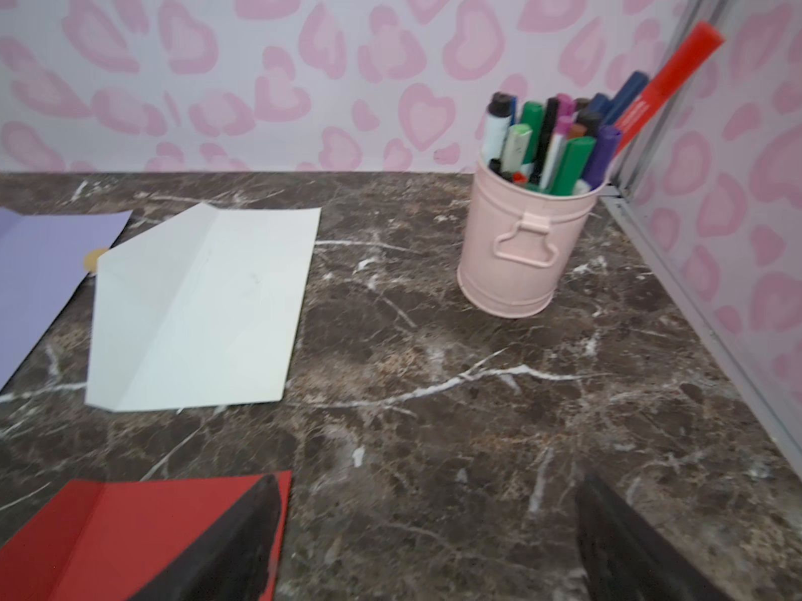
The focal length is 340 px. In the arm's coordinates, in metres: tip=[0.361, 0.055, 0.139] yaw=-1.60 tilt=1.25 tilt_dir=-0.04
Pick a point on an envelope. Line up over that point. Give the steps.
Envelope: pixel (201, 286)
Spot straight below the gripper: (419, 575)
Gap right in the picture ≈ -0.201 m
Gap up in the picture ≈ 0.191 m
Picture right, in the arm's axes = (cos(yaw), sin(yaw)) = (cos(-1.60), sin(-1.60)) = (-0.029, -1.000)
Picture up, in the arm's axes = (-sin(yaw), cos(yaw)) = (1.000, -0.029)
Move = gap right · picture right + gap up · picture up = -0.201 · (-0.029, -1.000) + 0.191 · (1.000, -0.029) = (0.197, 0.195) m
Goal = tip + move = (0.361, 0.055) + (0.197, 0.195) = (0.558, 0.250) m
Distance to move = √(0.197² + 0.195²) = 0.277 m
Lined up already (within 0.02 m)? 0.277 ≥ 0.02, so no
